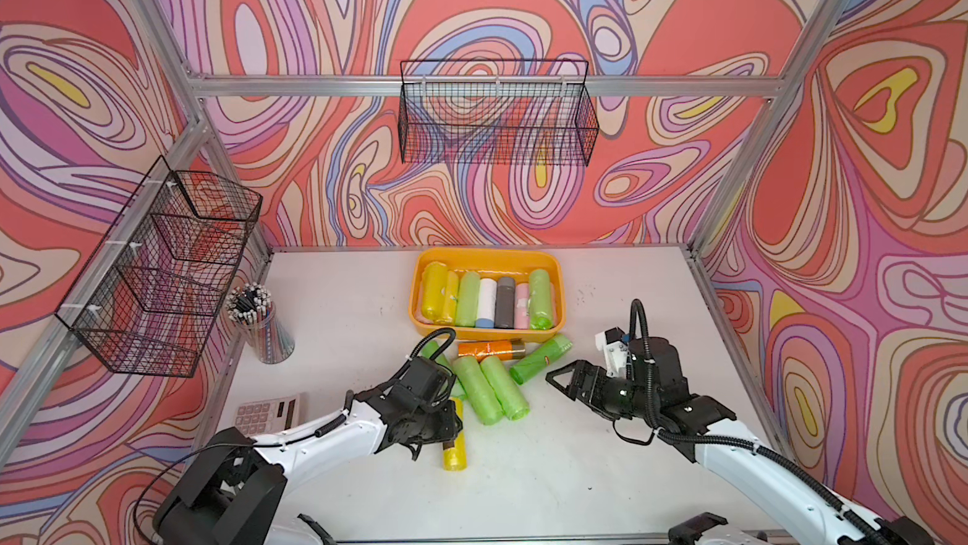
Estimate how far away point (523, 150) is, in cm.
104.9
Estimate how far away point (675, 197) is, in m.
1.149
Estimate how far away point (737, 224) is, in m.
1.098
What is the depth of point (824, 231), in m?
0.828
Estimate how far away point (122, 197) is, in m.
0.738
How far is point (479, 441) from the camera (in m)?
0.897
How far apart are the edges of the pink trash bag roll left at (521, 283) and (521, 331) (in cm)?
12.2
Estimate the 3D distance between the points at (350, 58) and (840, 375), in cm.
107.4
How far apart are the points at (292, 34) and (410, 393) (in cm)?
70.3
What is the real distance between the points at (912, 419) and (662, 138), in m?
0.680
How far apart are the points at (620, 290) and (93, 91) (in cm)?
110.5
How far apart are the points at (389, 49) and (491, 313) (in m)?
0.582
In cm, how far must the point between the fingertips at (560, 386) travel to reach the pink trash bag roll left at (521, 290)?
30.4
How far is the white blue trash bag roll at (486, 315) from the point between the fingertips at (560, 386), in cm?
26.4
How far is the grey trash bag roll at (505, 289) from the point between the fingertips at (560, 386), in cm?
32.6
